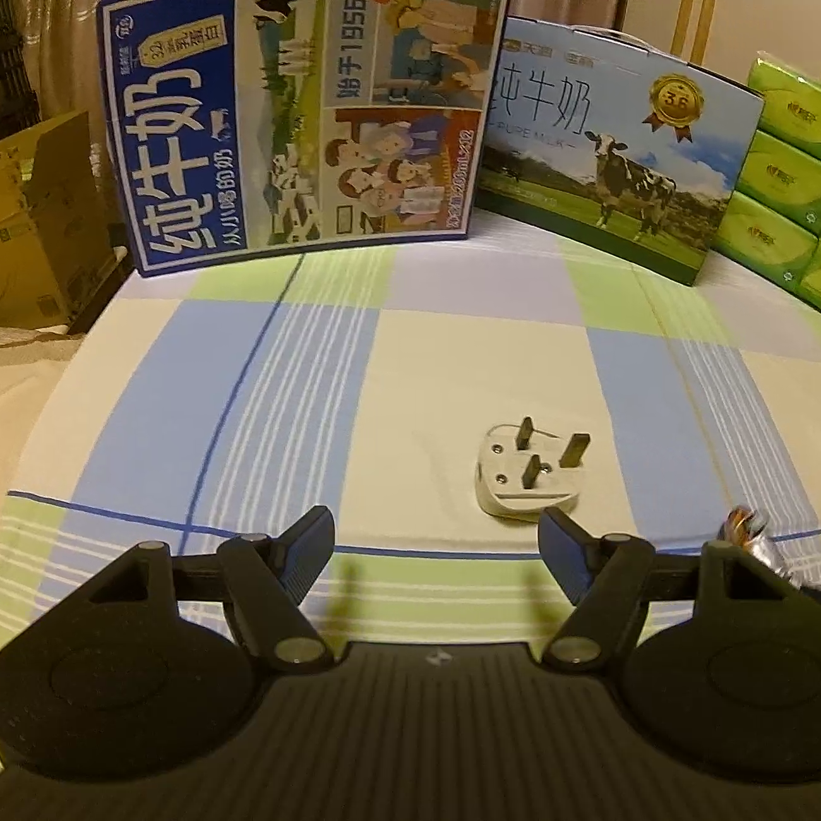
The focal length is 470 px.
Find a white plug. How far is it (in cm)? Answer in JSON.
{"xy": [528, 472], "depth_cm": 20.0}
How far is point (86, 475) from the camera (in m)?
0.20
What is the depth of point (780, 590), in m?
0.07
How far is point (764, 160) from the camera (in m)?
0.37
